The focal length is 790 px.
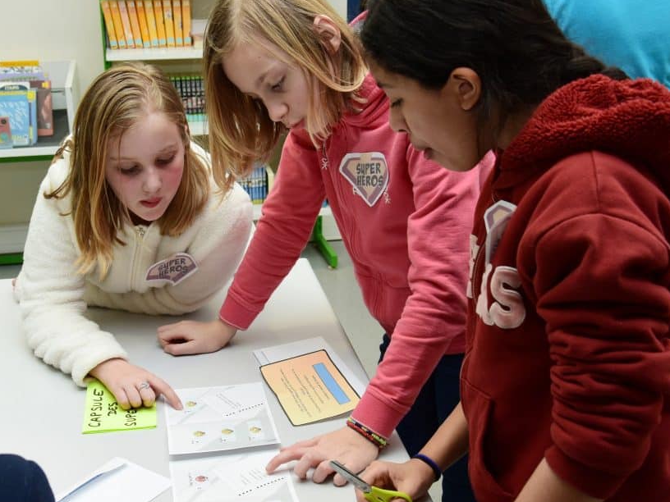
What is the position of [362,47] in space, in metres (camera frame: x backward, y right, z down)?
(-0.91, 0.03, -0.24)

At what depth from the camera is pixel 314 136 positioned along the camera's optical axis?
131cm

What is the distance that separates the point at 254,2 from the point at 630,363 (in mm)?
853

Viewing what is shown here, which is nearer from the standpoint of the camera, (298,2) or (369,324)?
(298,2)

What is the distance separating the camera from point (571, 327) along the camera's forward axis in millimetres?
720

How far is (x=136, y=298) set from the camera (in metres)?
1.57

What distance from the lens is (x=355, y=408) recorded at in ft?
3.83

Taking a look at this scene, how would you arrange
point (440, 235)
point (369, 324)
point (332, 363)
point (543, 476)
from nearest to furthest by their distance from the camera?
1. point (543, 476)
2. point (440, 235)
3. point (332, 363)
4. point (369, 324)

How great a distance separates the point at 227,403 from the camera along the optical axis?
127cm

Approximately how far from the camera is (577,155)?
29.2 inches

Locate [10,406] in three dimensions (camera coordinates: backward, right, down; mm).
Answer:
(-1250, -520, 249)

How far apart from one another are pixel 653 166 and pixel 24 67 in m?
3.03

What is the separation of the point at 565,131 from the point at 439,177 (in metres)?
0.44

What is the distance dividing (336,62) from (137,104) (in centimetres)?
35

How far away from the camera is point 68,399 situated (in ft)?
4.20

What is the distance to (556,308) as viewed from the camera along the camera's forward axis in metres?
0.73

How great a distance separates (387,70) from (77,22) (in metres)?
2.87

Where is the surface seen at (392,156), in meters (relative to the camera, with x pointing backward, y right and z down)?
(-1.28, 0.09, -0.15)

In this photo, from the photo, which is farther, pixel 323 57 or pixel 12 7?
pixel 12 7

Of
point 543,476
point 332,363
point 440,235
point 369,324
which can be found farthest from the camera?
point 369,324

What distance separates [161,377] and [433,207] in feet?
1.82

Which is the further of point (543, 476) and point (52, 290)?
point (52, 290)

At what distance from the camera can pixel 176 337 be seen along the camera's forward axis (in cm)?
145
